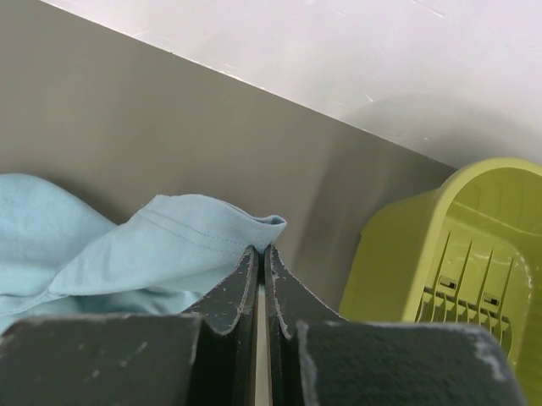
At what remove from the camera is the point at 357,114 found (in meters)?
0.390

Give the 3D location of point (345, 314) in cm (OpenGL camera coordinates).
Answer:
(7.9, -11.5, -35.0)

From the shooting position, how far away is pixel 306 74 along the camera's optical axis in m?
0.344

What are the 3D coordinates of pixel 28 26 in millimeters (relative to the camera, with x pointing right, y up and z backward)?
(-260, 192, -352)

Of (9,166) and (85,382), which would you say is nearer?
(85,382)

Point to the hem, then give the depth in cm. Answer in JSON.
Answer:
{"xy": [203, 233], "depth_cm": 18.1}

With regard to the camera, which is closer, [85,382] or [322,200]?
[85,382]

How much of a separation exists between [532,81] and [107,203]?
1.324 ft

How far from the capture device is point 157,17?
12.88 inches

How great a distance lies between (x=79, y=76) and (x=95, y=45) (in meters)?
0.041

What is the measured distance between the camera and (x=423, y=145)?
0.411 metres

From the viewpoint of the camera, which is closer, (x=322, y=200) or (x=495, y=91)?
(x=495, y=91)

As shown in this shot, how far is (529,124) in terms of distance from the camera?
1.029 feet

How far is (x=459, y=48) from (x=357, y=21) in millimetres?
81

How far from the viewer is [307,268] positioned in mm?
385

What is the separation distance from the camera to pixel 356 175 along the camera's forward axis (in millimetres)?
411

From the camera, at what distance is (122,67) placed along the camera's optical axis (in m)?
0.367

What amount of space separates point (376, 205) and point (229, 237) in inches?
11.41
